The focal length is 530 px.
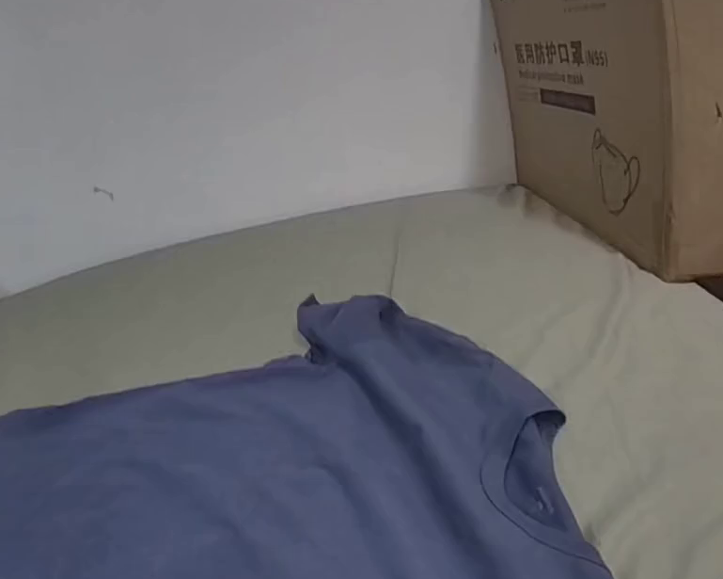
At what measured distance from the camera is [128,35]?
1022 millimetres

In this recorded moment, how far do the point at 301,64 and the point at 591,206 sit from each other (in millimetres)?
639

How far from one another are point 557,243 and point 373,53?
0.58 meters

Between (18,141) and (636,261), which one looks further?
(18,141)

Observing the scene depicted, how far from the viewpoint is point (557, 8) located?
0.82 meters

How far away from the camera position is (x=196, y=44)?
1.06 m

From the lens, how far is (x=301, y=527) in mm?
354

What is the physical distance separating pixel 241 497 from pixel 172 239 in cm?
92.2

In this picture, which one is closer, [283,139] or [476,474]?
[476,474]

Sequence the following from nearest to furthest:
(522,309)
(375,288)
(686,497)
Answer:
(686,497) → (522,309) → (375,288)

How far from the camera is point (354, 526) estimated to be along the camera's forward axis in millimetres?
349

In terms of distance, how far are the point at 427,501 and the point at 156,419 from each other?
0.30 metres

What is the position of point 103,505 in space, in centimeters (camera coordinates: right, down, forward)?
(-22.0, 18.1, 39.5)

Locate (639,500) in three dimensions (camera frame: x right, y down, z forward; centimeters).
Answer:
(21.2, 13.7, 34.6)

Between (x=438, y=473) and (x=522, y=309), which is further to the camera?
(x=522, y=309)

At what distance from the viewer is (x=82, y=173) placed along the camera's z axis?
110.9 centimetres

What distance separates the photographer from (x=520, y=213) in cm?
99.9

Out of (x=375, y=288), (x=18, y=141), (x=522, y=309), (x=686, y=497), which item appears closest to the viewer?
(x=686, y=497)

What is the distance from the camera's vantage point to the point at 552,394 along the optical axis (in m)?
0.47

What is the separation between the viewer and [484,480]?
1.198 feet

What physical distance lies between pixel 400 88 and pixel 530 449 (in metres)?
0.94

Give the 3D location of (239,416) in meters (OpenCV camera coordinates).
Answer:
(-0.117, 0.121, 0.494)

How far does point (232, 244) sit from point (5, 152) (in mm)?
608
